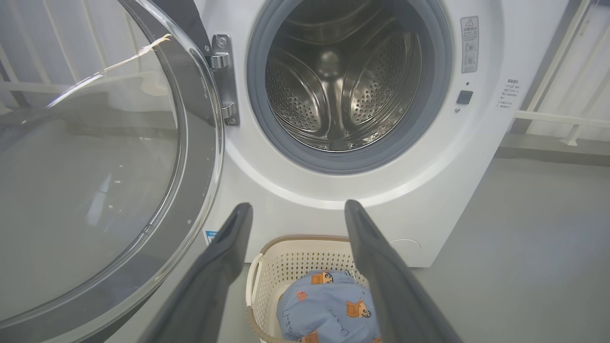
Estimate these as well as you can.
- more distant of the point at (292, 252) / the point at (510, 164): the point at (510, 164)
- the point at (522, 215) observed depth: 829 mm
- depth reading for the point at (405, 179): 468 mm
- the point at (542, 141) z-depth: 1296 mm
